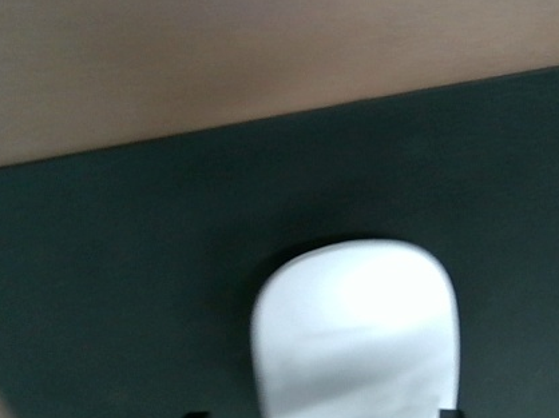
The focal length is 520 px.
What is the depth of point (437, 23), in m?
0.120
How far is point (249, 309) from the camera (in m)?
0.154
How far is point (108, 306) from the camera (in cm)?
14.3
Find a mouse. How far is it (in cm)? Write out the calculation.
Position in the image: (356, 319)
Edge pixels: (256, 381), (457, 352)
Apparent span = √((457 − 256)² + (381 − 352)²) = 203 px
Real span ≈ 6.2 cm
Distance = focal length × real span / apparent span = 520 × 6.2 / 203 = 15.9 cm
